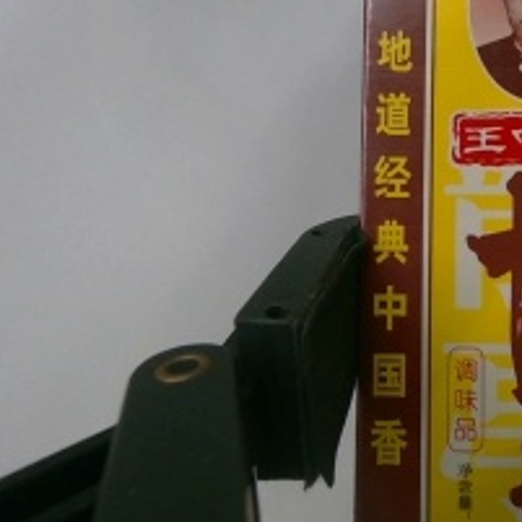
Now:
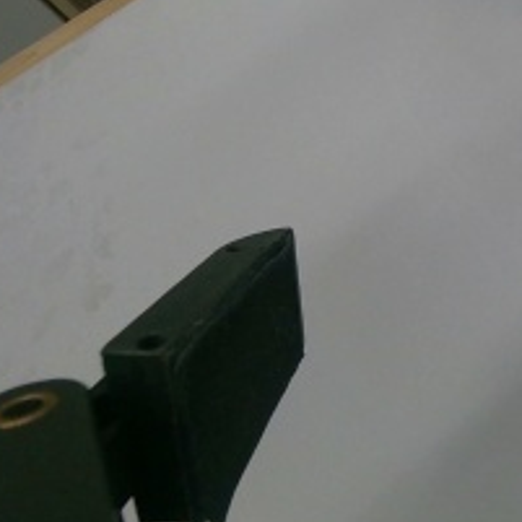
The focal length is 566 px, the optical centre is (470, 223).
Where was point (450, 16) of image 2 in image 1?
[163, 22]
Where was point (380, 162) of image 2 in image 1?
[100, 222]
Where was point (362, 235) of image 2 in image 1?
[88, 316]
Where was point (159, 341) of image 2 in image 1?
on the gripper
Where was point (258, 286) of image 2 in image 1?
on the gripper
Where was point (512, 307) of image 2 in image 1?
hidden
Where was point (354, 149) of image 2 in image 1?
[71, 209]
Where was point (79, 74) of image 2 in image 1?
out of view
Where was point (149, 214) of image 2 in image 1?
out of view
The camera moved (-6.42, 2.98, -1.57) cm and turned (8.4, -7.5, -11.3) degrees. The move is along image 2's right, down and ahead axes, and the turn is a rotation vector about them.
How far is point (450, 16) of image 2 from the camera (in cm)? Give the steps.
Same point in image 1: (163, 22)
Lens distortion: small
Without the rotation = (163, 22) rotated by (-8.4, 7.5, 11.3) degrees = (296, 76)
Disparity in x = 296 − 450 = -154 px
Pixels from centre = 296 − 470 = -174 px
Depth = (focal length × move right − pixels from centre × move ahead) / disparity = (566 × (-6.42) − (-174) × (-1.57)) / (-154) = (-3633.72 − 273.18) / (-154) = -3906.9 / (-154) = 25.4 cm
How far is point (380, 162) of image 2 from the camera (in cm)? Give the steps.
Same point in image 1: (100, 222)
Lens distortion: small
Without the rotation = (100, 222) rotated by (-8.4, 7.5, 11.3) degrees = (196, 241)
Disparity in x = 196 − 380 = -184 px
Pixels from centre = 196 − 470 = -274 px
Depth = (focal length × move right − pixels from centre × move ahead) / disparity = (566 × (-6.42) − (-274) × (-1.57)) / (-184) = (-3633.72 − 430.18) / (-184) = -4063.9 / (-184) = 22.1 cm
